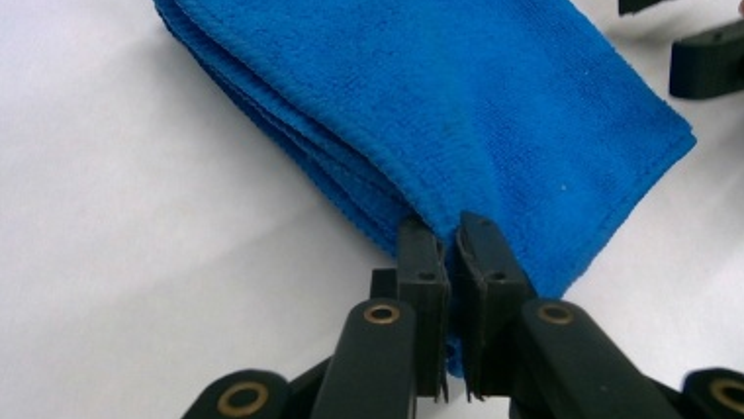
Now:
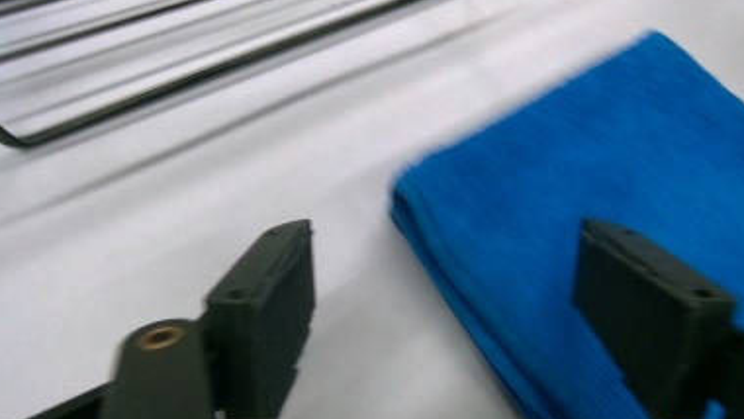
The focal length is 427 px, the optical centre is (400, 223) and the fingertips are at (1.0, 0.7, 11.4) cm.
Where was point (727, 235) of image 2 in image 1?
[489, 60]
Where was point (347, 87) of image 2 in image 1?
out of view
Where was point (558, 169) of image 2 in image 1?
out of view
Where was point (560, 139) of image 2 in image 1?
out of view
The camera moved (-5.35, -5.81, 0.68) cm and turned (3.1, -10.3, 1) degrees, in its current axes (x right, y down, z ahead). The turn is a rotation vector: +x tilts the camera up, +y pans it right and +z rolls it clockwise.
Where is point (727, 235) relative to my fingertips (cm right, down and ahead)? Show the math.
Match in image 1: (489, 60)
Lens distortion: small
Without the rotation = (489, 60) rotated by (-3.1, 10.3, -1) degrees = (568, 76)
Disparity in x = 568 - 727 = -159 px
Pixels from centre = 568 - 400 = 168 px
Depth = (focal length * move right - pixels from centre * move ahead) / disparity = (427 * (-5.35) - 168 * 0.68) / (-159) = (-2284.45 - 114.24) / (-159) = -2398.69 / (-159) = 15.1 cm
Right of the camera = (x - centre x) * depth / focal length = (727 - 400) * 15.1 / 427 = 11.6 cm
Down from the camera = (y - centre y) * depth / focal length = (235 - 223) * 15.1 / 427 = 0.4 cm
From the fingertips = (right, down, depth) - fingertips = (11.6, 0.4, 15.1) - (1.0, 0.7, 11.4) = (10.6, -0.3, 3.7) cm
If I closed now, would that point be between the fingertips? no
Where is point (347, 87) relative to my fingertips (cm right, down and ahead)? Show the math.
Match in image 1: out of view, so can't triangulate
Depth ~ 17.2 cm
Right of the camera = (x - centre x) * depth / focal length = (347 - 400) * 17.2 / 427 = -2.1 cm
Down from the camera = (y - centre y) * depth / focal length = (87 - 223) * 17.2 / 427 = -5.5 cm
From the fingertips = (right, down, depth) - fingertips = (-2.1, -5.5, 17.2) - (1.0, 0.7, 11.4) = (-3.1, -6.2, 5.8) cm
If I closed now, would that point be between the fingertips? no
